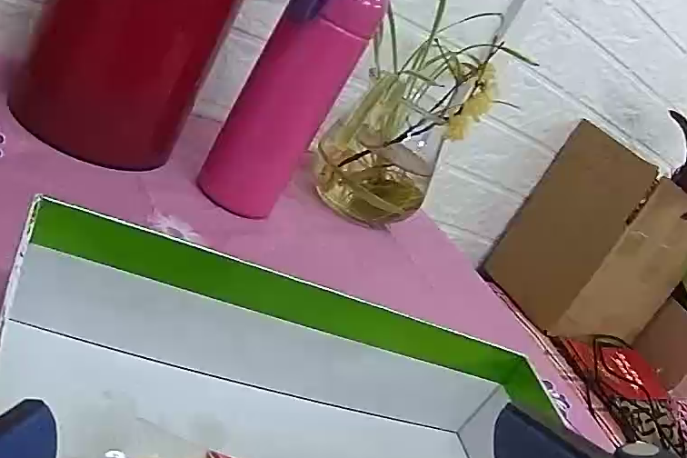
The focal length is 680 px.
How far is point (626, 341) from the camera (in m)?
0.918
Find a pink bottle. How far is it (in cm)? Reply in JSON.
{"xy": [333, 14], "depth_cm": 42.7}
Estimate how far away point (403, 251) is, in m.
0.599
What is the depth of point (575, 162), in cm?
81.2
